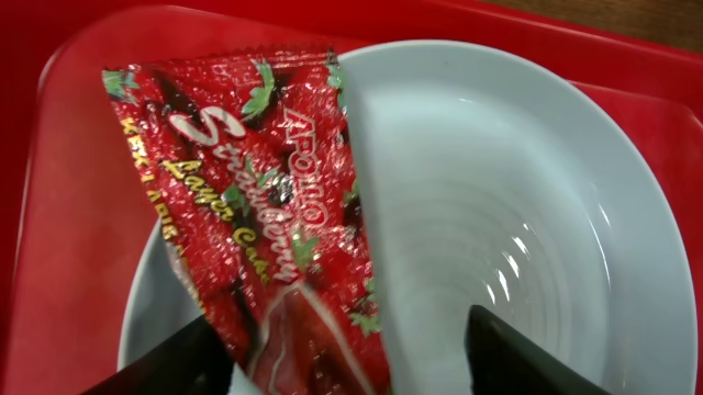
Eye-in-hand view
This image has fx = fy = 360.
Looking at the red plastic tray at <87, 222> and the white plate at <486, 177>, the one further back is the white plate.
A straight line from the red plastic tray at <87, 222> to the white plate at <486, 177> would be 132mm long.
